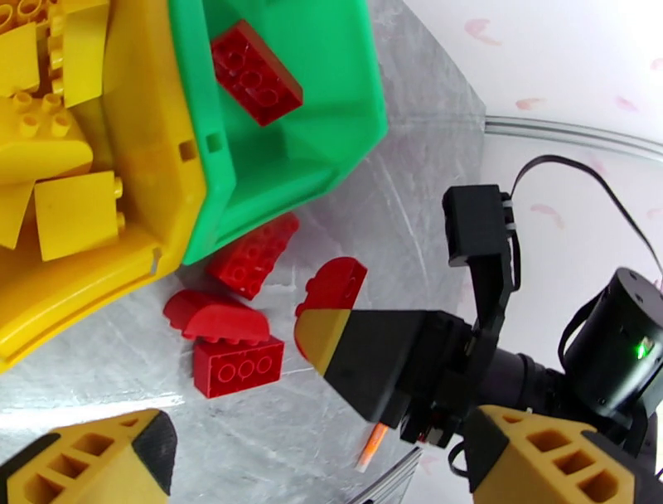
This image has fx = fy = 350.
(1) Given the yellow bin at (158, 157) and the green bin at (323, 108), return the one closer to the camera.
Solution: Pretty sure it's the yellow bin.
(2) For the spot at pixel (515, 27) and the spot at pixel (355, 369), whose distance to the camera is larger?
Solution: The spot at pixel (515, 27) is further away.
(3) Report the depth value at the spot at pixel (309, 331). Give it in centimeters.
Solution: It's 18.5 centimetres away.
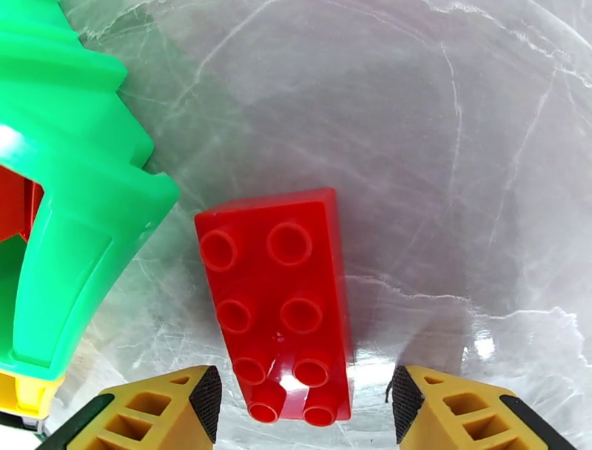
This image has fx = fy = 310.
(4) Given the single red lego at (277, 304) and the green bin at (66, 184), return the one closer to the camera.
Solution: Pretty sure it's the green bin.
(5) Report the depth value at the spot at pixel (285, 175). Give it in centimeters.
Solution: It's 8.3 centimetres away.
